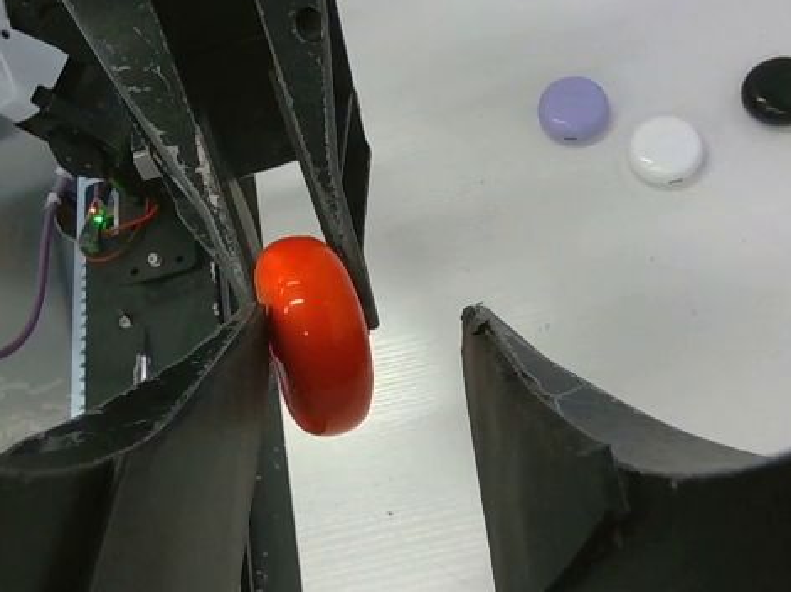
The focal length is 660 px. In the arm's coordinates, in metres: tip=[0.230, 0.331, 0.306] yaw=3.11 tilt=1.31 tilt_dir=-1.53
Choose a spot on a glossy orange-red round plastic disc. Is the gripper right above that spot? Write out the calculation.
Glossy orange-red round plastic disc: pixel (305, 291)
Where the gripper would land: (367, 318)
Offset right in the picture ≈ -0.011 m
Offset up in the picture ≈ 0.004 m
Picture right, in the arm's axes = (cos(yaw), sin(yaw)) = (cos(3.11), sin(3.11)) = (-1.000, 0.032)
Picture up, in the arm's axes = (-sin(yaw), cos(yaw)) = (-0.032, -1.000)
Move = offset right × picture right + offset up × picture up = -0.011 × (-1.000, 0.032) + 0.004 × (-0.032, -1.000) = (0.011, -0.004) m
Goal = tip + move = (0.230, 0.331) + (0.011, -0.004) = (0.241, 0.327) m
Length of the move = √(0.011² + (-0.004)²) = 0.012 m
Lined up (within 0.02 m)? 0.012 < 0.02, so yes
